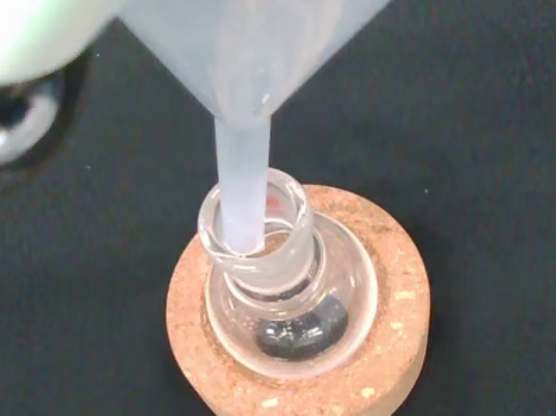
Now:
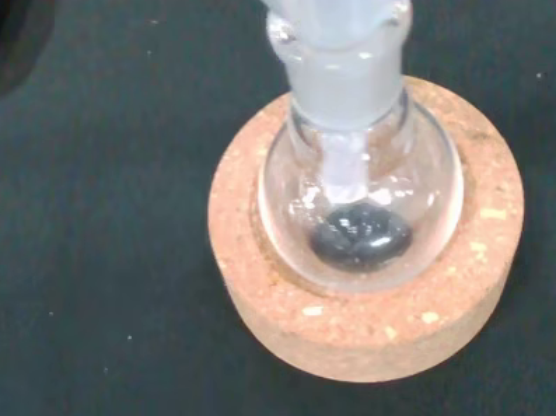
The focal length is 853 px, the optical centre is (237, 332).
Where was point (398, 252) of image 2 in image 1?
[333, 340]
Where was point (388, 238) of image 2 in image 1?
[322, 330]
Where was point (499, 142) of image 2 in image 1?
[400, 232]
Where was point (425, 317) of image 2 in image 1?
[363, 392]
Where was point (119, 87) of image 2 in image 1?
[64, 225]
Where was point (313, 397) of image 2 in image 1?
out of view
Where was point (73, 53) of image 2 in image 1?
[17, 200]
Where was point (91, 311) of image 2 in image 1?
out of view
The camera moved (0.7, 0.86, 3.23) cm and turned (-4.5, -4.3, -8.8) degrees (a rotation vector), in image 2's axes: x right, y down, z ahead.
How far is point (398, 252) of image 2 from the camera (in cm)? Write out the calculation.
In image 1: (333, 340)
Lens distortion: small
With the camera's turn undone = (333, 340) rotated by (4.5, 4.3, 8.8) degrees = (401, 293)
Disparity in y = 293 - 252 = 41 px
Pixels from centre = 293 - 332 = -39 px
Depth = (focal length * move down - pixels from centre * move ahead) / disparity = (853 * 0.86 - (-39) * 3.23) / 41 = (733.58 - (-125.97)) / 41 = 859.55 / 41 = 21.0 cm
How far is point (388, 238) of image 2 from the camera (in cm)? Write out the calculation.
In image 1: (322, 330)
Lens distortion: small
With the camera's turn undone = (322, 330) rotated by (4.5, 4.3, 8.8) degrees = (392, 281)
Disparity in y = 281 - 238 = 43 px
Pixels from centre = 281 - 332 = -51 px
Depth = (focal length * move down - pixels from centre * move ahead) / disparity = (853 * 0.86 - (-51) * 3.23) / 43 = (733.58 - (-164.73)) / 43 = 898.31 / 43 = 20.9 cm
